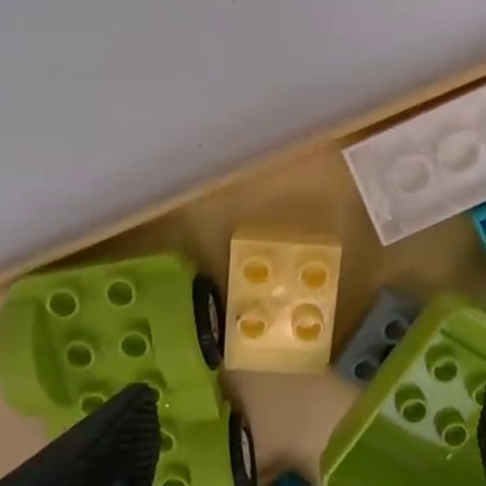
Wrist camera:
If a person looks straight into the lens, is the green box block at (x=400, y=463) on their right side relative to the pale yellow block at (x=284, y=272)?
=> no
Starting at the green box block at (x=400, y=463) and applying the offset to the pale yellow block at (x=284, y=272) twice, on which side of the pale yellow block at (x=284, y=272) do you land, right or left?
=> left
